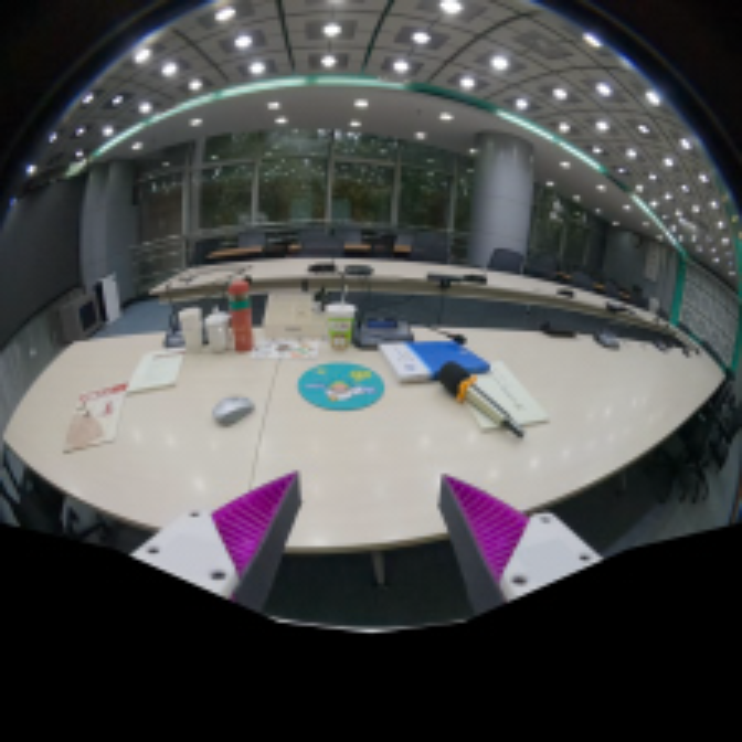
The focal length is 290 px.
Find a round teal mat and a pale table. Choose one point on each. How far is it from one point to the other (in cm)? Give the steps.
Round teal mat: at (342, 389), depth ≈ 71.9 cm
Pale table: at (366, 465), depth ≈ 50.7 cm
Difference in the image plane ≈ 13.9 cm
Depth difference = 71.9 - 50.7 = 21.2 cm
Straight-line distance = √(difference in the image plane² + depth difference²) = √(13.9² + 21.2²) = 25.4 cm
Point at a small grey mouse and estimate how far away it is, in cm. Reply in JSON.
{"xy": [233, 412], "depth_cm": 56.6}
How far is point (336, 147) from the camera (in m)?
4.200
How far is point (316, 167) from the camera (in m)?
4.331
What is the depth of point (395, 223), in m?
5.288
